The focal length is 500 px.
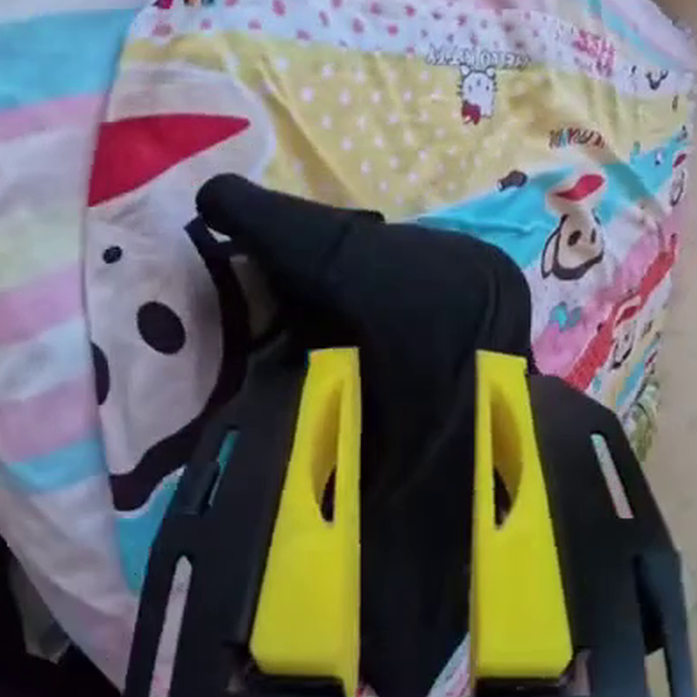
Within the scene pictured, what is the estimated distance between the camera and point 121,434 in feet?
0.54

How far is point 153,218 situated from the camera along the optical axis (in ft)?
0.53

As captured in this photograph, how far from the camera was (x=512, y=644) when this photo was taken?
0.06 metres

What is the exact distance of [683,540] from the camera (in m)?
1.44

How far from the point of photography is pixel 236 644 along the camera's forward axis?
0.06m

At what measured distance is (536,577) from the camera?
0.221 ft

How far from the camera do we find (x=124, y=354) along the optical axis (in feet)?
0.54

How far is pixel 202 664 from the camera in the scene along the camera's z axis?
6.1 centimetres

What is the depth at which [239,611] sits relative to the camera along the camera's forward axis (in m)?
0.07
